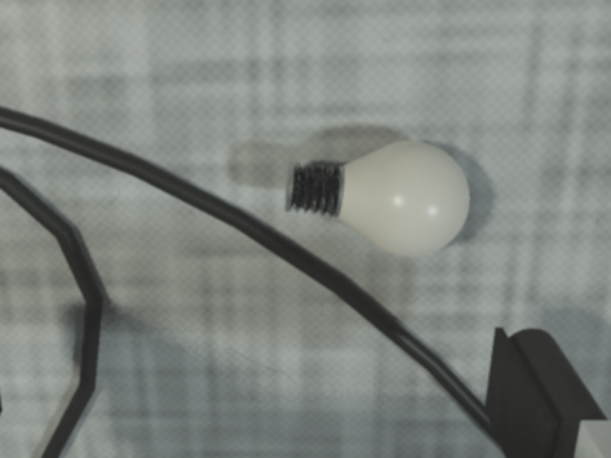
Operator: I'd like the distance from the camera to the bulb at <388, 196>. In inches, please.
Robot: Around 6.9 inches.
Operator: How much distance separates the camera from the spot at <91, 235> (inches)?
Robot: About 8.0 inches.
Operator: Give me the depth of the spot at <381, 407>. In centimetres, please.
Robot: That's 22.9 centimetres.
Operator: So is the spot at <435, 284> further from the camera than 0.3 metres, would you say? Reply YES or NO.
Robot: NO.
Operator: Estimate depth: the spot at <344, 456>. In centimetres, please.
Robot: 23.6 centimetres or so.
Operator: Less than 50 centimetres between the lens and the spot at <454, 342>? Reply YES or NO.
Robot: YES.
